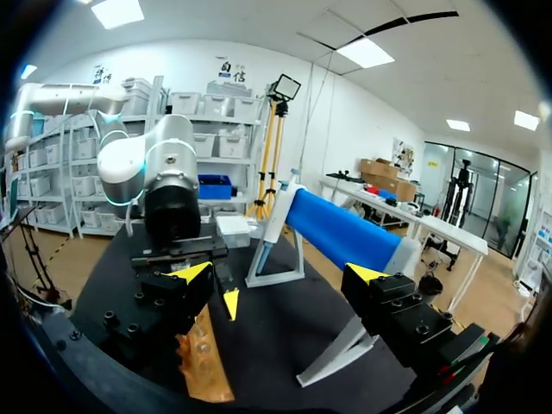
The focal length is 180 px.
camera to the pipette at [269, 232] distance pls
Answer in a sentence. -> The camera is separated from the pipette at [269, 232] by 0.34 m.
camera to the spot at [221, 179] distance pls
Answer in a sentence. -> The camera is separated from the spot at [221, 179] by 2.13 m.
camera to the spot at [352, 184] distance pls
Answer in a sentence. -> The camera is separated from the spot at [352, 184] by 2.11 m.
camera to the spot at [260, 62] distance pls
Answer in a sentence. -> The camera is separated from the spot at [260, 62] by 1.98 m.
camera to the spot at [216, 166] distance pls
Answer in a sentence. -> The camera is separated from the spot at [216, 166] by 2.21 m.
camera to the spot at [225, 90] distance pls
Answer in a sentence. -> The camera is separated from the spot at [225, 90] by 1.95 m.
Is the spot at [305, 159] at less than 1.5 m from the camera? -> No
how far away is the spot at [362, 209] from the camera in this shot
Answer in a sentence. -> Measured from the camera, the spot at [362, 209] is 3.02 m away.
